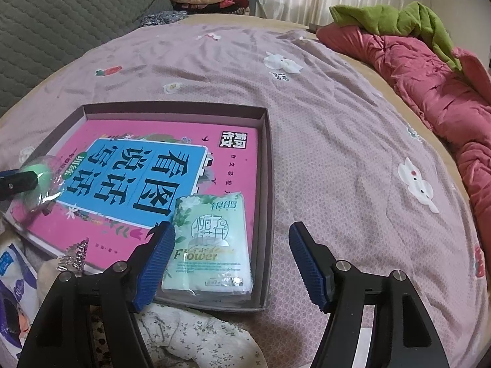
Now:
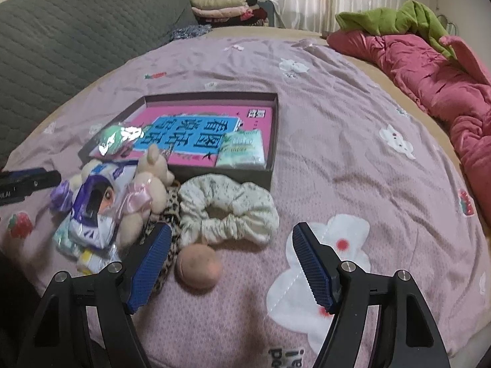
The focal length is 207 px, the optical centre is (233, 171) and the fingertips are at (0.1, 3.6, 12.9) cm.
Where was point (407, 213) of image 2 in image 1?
[427, 297]
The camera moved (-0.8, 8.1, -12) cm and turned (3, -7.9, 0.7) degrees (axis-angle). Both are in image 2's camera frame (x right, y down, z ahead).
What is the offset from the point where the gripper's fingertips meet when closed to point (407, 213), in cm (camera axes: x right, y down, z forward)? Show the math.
Match in image 1: (427, 297)
Lens distortion: too large to triangulate
Depth by eye: about 19.1 cm
Right of the camera: about 22.5 cm
Down from the camera: about 5.5 cm
From the fingertips = (right, down, depth) - fingertips = (22.5, 5.5, 19.1) - (0.1, 3.6, 12.9) = (22.4, 1.9, 6.2) cm
Between the fingers? no
